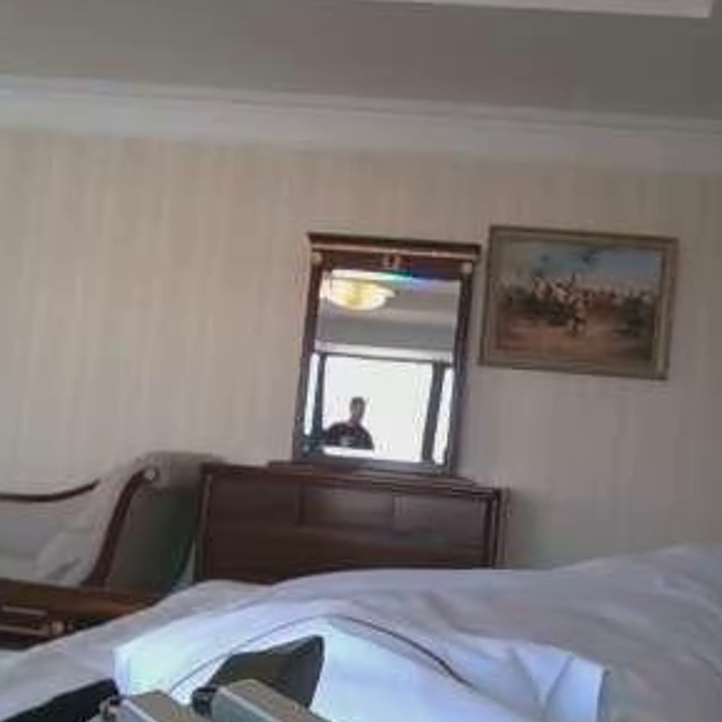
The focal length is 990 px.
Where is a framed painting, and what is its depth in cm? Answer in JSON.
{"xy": [578, 303], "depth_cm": 419.5}
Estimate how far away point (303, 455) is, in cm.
420.7
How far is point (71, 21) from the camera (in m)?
3.699
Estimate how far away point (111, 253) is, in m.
4.351
